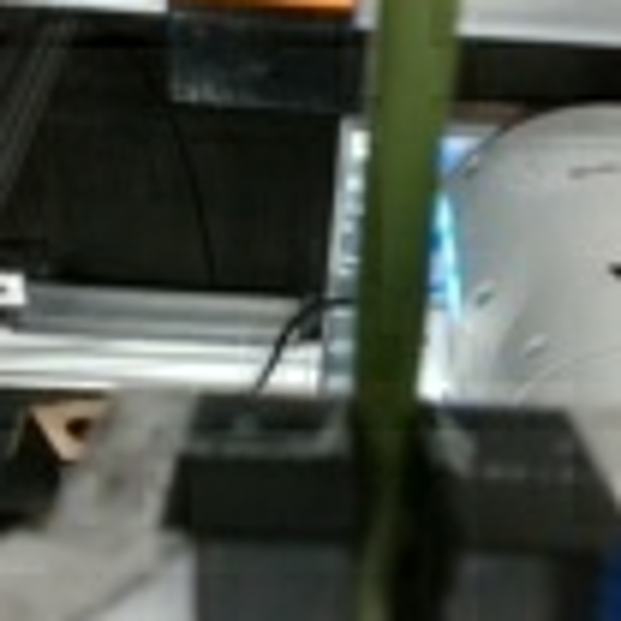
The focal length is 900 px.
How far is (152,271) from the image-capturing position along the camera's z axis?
128.9cm

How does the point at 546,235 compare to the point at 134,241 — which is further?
the point at 134,241

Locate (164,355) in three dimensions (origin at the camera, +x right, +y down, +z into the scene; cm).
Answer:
(-9.9, 3.0, 61.3)

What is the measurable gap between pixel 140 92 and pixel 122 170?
10.5 centimetres

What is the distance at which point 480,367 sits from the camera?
0.418 m

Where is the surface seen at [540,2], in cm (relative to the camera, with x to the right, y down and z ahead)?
(7.4, -9.9, 29.6)

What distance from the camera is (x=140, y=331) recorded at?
613 millimetres

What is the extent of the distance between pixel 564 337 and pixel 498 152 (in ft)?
0.386

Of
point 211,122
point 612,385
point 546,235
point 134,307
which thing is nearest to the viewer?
point 612,385

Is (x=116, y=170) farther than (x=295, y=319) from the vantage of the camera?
Yes

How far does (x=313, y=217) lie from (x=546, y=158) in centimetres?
68.2

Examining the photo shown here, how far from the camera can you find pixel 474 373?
428 mm

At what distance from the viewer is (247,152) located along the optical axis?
1049 millimetres

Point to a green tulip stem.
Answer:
(403, 253)

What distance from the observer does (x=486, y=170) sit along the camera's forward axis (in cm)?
44.2

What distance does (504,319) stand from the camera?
15.58 inches

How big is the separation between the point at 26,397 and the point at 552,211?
0.953 metres

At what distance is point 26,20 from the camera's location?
2.766ft
